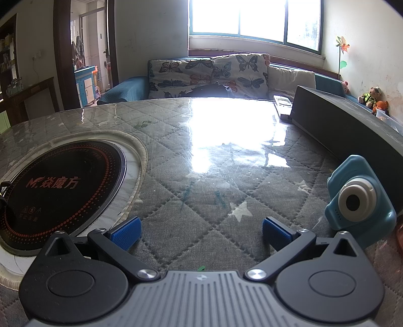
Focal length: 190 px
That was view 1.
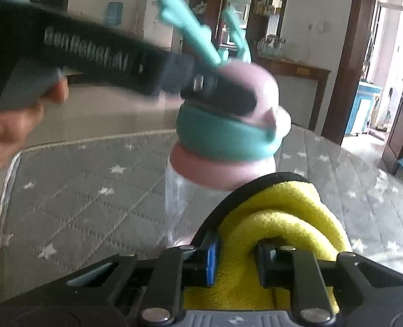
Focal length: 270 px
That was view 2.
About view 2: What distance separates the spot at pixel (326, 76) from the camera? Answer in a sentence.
The spot at pixel (326, 76) is at a depth of 2.434 metres.

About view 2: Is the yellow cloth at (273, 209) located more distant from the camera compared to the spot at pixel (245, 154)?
No.

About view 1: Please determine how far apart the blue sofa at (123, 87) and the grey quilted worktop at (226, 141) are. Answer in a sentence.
A string stretched from the blue sofa at (123, 87) to the grey quilted worktop at (226, 141) would measure 1.330 metres.

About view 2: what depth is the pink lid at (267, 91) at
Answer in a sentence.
The camera sees the pink lid at (267, 91) at a depth of 0.152 metres.

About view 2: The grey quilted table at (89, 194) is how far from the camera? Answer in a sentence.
The camera is separated from the grey quilted table at (89, 194) by 0.362 metres.

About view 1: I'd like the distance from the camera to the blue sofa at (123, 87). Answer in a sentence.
The blue sofa at (123, 87) has a depth from the camera of 1.275 metres.

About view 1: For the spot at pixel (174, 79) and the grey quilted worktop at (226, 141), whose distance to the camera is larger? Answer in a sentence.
Between the spot at pixel (174, 79) and the grey quilted worktop at (226, 141), the object deeper in the scene is the spot at pixel (174, 79).

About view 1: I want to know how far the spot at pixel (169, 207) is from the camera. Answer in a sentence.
The camera depth at the spot at pixel (169, 207) is 0.185 metres.

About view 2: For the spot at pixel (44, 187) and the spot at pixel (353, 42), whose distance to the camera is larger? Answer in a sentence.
Seen from the camera, of the spot at pixel (44, 187) and the spot at pixel (353, 42) the further one is the spot at pixel (353, 42).

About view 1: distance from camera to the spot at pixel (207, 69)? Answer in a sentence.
Along the camera's viewing axis, the spot at pixel (207, 69) is 1.612 metres out.

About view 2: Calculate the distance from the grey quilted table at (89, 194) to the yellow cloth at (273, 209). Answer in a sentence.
The estimated distance from the yellow cloth at (273, 209) to the grey quilted table at (89, 194) is 0.315 metres.

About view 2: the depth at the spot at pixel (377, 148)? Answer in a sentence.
Along the camera's viewing axis, the spot at pixel (377, 148) is 3.028 metres out.

